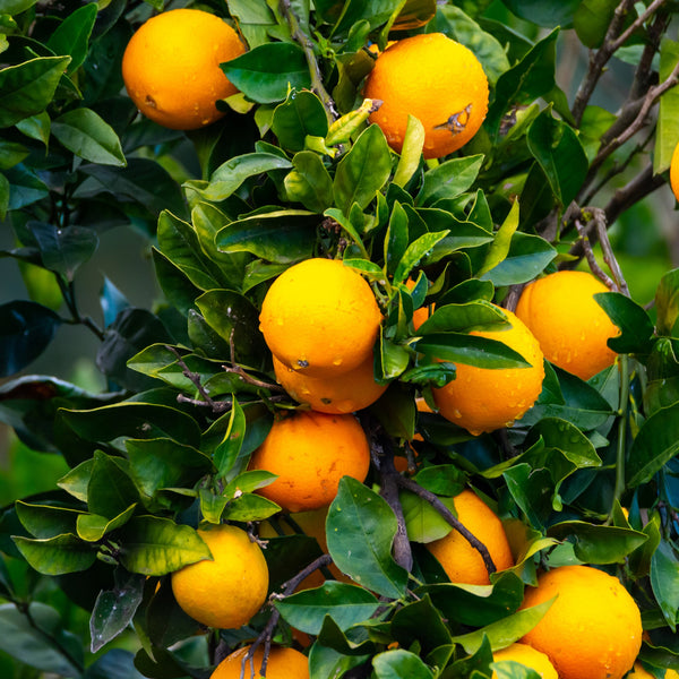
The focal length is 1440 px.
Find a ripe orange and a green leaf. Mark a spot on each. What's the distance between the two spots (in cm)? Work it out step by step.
Ripe orange: pixel (495, 385), depth ≈ 84.7 cm
Green leaf: pixel (364, 539), depth ≈ 81.7 cm
Offset in the image plane ≈ 11.5 cm
Depth offset = 84.7 − 81.7 = 3.0 cm
Distance = √(offset in the image plane² + depth offset²) = √(11.5² + 3.0²) = 11.9 cm
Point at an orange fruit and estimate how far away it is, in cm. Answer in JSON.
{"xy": [429, 92], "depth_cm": 91.5}
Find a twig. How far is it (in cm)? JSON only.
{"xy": [449, 520], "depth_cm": 85.4}
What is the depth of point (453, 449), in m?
0.94
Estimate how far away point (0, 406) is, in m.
1.19
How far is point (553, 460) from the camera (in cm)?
86.7
